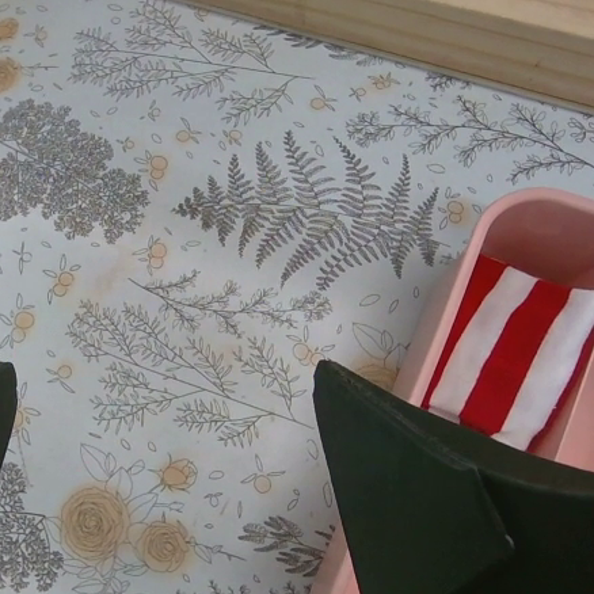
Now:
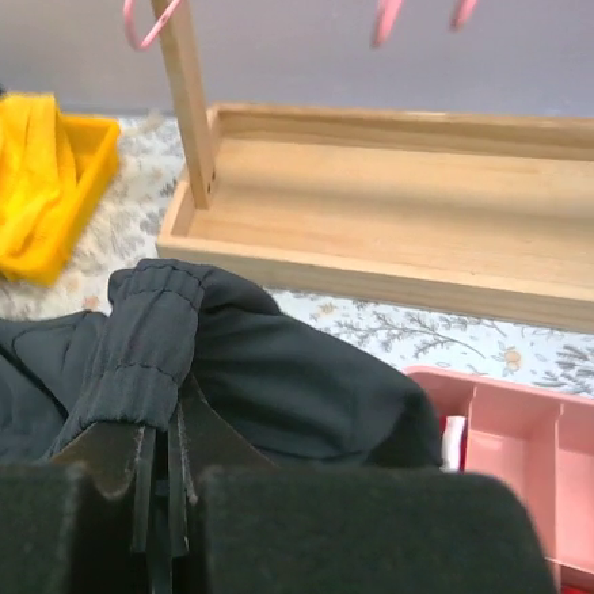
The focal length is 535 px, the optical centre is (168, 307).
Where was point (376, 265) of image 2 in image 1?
[497, 0]
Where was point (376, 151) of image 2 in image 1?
out of view
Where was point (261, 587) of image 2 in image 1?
on the gripper
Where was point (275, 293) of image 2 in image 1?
[301, 47]
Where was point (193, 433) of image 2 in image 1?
on the gripper
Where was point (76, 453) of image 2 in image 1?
on the gripper
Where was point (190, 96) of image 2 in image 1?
out of view
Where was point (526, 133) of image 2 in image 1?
out of view
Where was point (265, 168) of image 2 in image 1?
out of view
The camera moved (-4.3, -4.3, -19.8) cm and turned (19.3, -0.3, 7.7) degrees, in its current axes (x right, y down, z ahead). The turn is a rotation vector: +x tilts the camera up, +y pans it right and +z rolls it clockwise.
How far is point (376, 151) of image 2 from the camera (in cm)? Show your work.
Match in image 1: out of view, so can't triangulate
Estimated depth ~ 65.2 cm
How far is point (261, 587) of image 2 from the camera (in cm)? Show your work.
Match in image 1: it moves with the camera, so can't triangulate
Estimated depth ~ 3.0 cm
